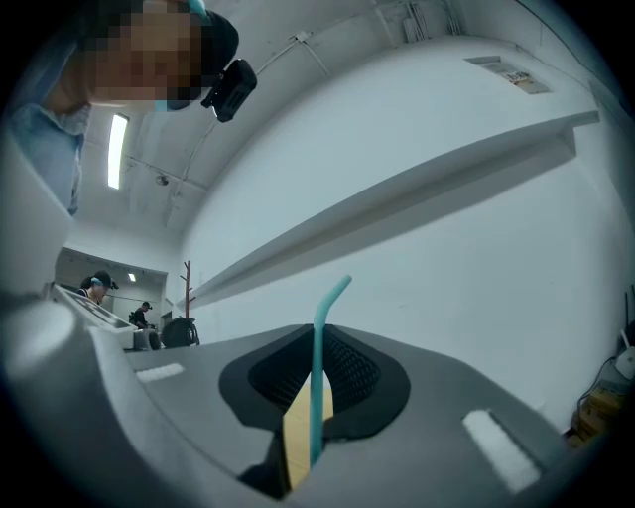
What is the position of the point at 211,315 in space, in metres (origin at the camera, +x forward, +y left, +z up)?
(1.365, 1.164, -0.694)

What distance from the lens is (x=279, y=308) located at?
0.814 meters

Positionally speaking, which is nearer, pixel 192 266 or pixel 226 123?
pixel 226 123

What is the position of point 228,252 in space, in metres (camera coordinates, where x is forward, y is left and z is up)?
(1.000, 0.655, -0.006)

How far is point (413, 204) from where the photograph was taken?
0.532m

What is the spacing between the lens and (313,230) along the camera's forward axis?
2.343 ft

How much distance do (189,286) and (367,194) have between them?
1684 millimetres

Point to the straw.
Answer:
(317,377)

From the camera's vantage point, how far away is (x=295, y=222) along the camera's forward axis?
660 mm

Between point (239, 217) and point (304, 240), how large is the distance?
0.594 meters

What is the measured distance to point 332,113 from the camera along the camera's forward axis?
733 millimetres

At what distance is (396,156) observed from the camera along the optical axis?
45.4 centimetres

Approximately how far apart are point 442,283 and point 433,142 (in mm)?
498

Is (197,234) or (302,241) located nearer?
(302,241)

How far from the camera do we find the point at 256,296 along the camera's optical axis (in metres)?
0.956

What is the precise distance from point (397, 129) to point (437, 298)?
2.193 ft

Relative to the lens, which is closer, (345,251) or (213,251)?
(345,251)

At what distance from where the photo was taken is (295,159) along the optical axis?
806 mm
